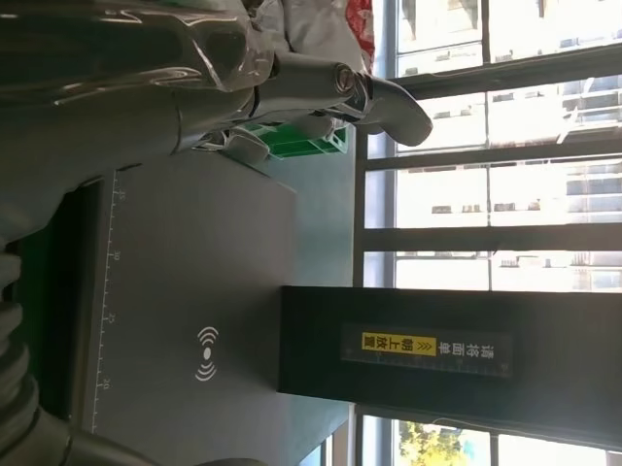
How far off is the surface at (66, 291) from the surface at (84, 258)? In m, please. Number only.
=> 0.025
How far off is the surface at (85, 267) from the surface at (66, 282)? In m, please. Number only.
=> 0.016
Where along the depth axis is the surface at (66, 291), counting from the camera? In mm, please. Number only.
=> 290
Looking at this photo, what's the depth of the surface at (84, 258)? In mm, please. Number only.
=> 292
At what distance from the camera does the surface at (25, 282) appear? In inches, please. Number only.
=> 10.9
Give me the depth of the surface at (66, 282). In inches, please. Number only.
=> 11.4
